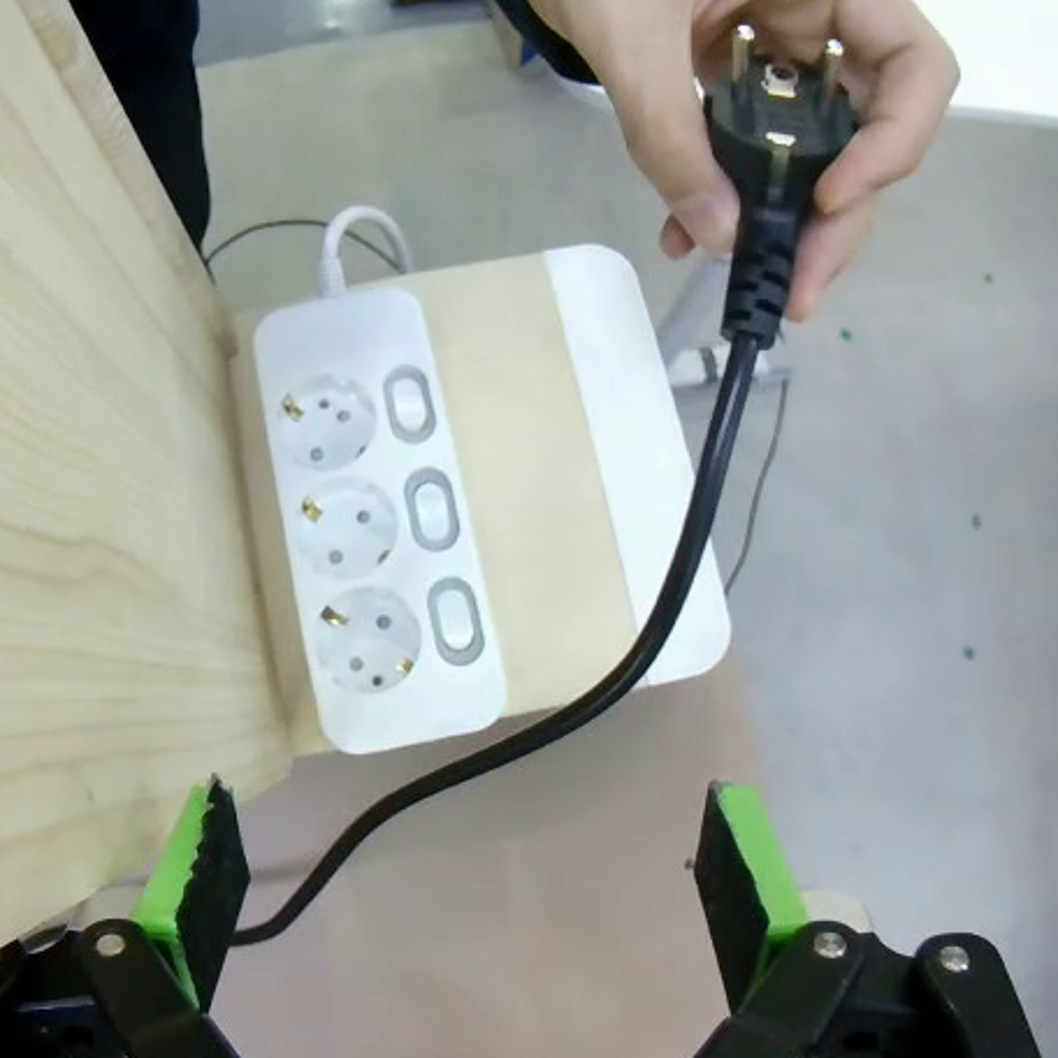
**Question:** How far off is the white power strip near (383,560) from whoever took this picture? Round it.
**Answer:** about 30cm

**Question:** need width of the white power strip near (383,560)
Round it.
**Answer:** about 7cm

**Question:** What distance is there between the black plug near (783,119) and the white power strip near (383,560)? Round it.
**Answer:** about 20cm

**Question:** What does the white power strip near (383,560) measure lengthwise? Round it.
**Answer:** about 17cm

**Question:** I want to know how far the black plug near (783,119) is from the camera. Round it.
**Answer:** about 19cm

